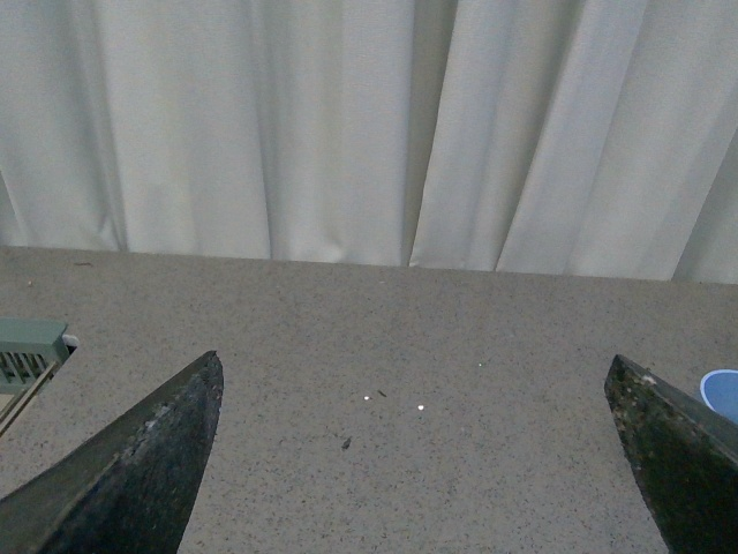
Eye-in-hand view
1. on the wrist cam picture how far up or down is the blue cup at x=723, y=396 from where the fingers aim
(Unit: cm) Return JSON. Count up as positive.
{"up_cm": -19.4}
2. Looking down the gripper's axis, how far ahead of the tips is the blue cup at x=723, y=396, in cm? Return JSON.
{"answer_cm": 19.6}
3. need to line the fingers up with the blue cup at x=723, y=396, which way, left or right? Return JSON.
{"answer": "right"}
